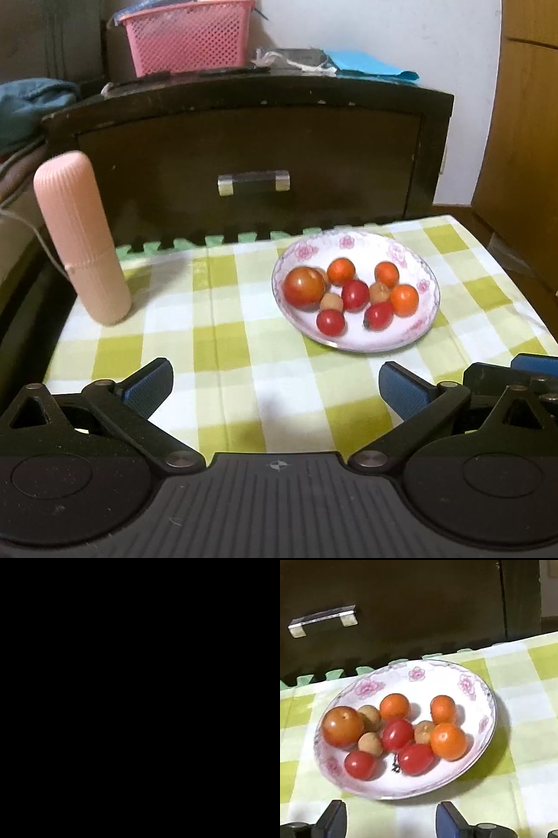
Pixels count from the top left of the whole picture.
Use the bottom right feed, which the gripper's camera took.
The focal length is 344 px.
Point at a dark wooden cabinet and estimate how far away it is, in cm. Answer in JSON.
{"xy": [340, 561], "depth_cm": 37.0}
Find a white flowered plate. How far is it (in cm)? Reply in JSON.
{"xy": [472, 685], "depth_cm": 34.9}
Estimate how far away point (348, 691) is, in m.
0.392
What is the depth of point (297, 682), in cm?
48.8
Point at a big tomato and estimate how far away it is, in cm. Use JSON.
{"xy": [343, 727], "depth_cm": 33.1}
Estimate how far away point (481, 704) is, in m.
0.333
